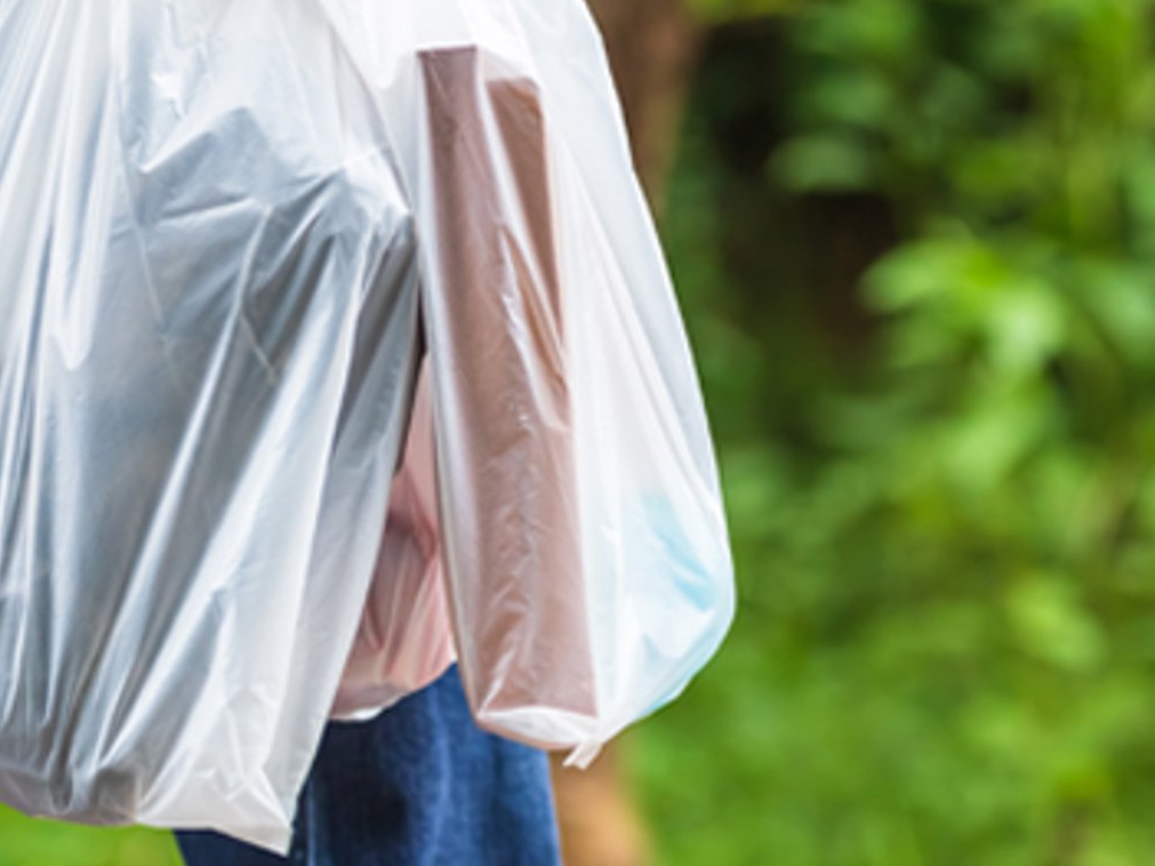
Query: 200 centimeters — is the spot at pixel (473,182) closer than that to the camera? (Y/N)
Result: Y
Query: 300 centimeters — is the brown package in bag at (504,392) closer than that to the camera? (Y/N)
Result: Y
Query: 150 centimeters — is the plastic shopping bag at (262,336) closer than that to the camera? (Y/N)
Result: Y
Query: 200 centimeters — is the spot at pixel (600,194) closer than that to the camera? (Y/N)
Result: Y
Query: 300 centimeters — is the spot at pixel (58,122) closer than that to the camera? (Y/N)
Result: Y
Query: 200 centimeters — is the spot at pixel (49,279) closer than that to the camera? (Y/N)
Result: Y
